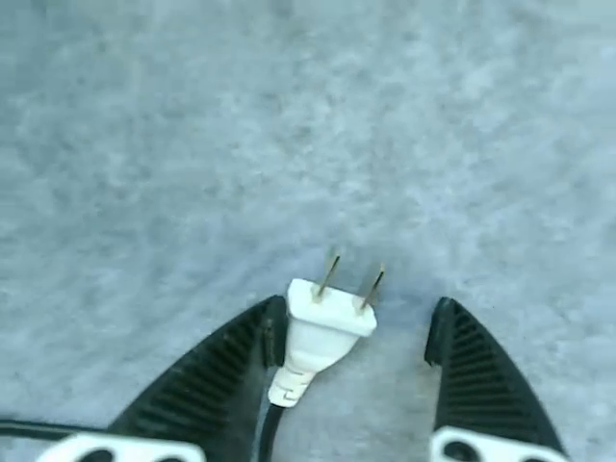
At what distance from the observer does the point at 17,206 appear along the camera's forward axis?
0.113m

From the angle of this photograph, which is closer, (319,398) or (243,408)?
(243,408)

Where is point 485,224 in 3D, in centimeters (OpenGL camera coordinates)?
(4.5, 0.2, -11.7)

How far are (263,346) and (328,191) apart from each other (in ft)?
0.141

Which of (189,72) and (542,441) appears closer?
(542,441)

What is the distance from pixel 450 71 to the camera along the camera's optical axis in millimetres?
104

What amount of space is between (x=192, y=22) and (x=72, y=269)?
73 millimetres

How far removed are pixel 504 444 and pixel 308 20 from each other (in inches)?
3.75

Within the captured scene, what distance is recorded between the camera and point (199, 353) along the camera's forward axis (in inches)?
3.81

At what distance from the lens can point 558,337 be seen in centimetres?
12.9

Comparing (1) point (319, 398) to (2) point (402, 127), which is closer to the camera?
(2) point (402, 127)

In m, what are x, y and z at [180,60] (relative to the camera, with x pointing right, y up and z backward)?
(-0.032, 0.040, -0.102)

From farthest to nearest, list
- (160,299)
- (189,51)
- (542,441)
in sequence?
(160,299) > (189,51) > (542,441)

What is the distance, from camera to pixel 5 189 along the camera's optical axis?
0.112 m

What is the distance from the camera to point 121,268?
0.120 metres

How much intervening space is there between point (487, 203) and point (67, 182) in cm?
10.9

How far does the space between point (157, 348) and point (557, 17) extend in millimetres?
137

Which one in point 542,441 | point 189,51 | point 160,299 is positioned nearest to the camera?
point 542,441

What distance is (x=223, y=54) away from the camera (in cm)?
10.2

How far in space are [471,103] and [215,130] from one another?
0.208ft

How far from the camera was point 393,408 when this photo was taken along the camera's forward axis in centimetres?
13.9

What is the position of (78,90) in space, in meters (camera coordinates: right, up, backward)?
(-0.057, 0.034, -0.104)

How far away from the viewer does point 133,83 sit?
0.340 feet
